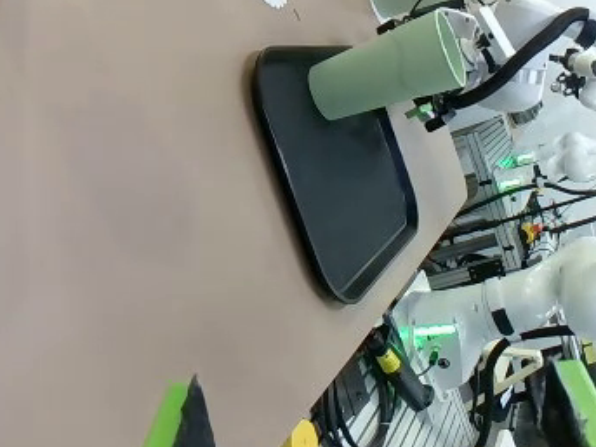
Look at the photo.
Out of pixel (534,223) and pixel (336,21), closest to the camera is pixel (336,21).
Out of pixel (42,260) and pixel (249,317), closest to the camera is pixel (42,260).
Out of pixel (11,437) and pixel (211,253), closest to the camera is pixel (11,437).
Measured from the camera, pixel (518,232) is 2168 millimetres away.
The Euclidean distance from pixel (211,253) to pixel (249,317) measures 60 millimetres.
